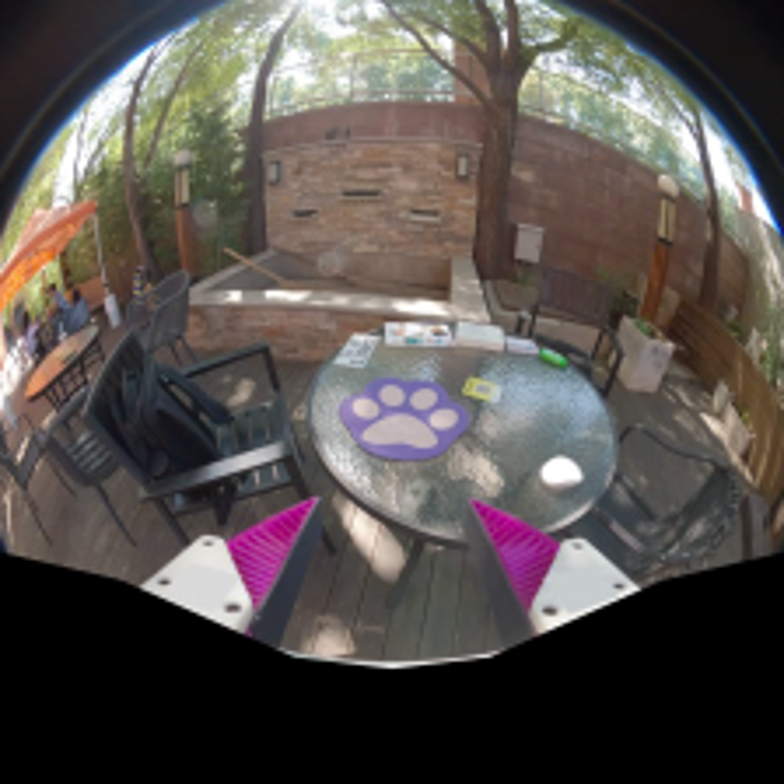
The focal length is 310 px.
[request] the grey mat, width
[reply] 26.2 centimetres
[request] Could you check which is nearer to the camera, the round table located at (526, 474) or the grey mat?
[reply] the round table
